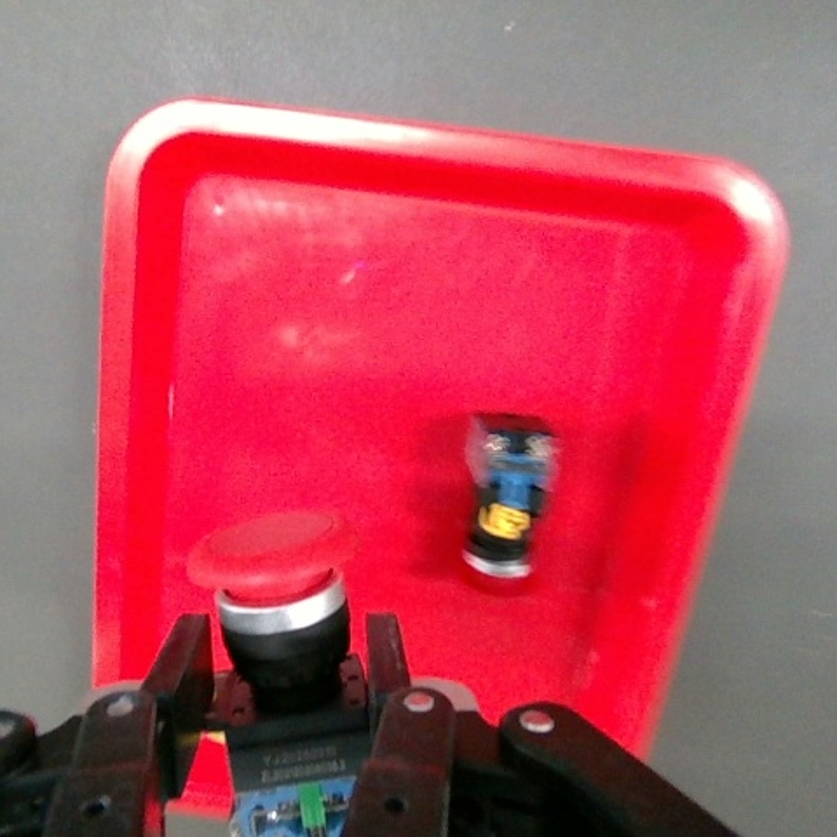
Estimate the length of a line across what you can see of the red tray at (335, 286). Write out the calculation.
Physical size ≈ 26.5 cm
Edges: (101, 381), (727, 462)
Apparent size = √((727 - 101)² + (462 - 381)²) = 631 px
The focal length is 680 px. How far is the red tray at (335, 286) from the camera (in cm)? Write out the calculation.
Distance = focal length × physical size / apparent size = 680 × 26.5 / 631 = 28.6 cm
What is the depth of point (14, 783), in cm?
10.5
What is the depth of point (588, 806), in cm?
9.0
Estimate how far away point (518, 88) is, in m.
0.28
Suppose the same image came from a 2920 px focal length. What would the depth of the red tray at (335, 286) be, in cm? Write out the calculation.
Distance = focal length × physical size / apparent size = 2920 × 26.5 / 631 = 122.6 cm
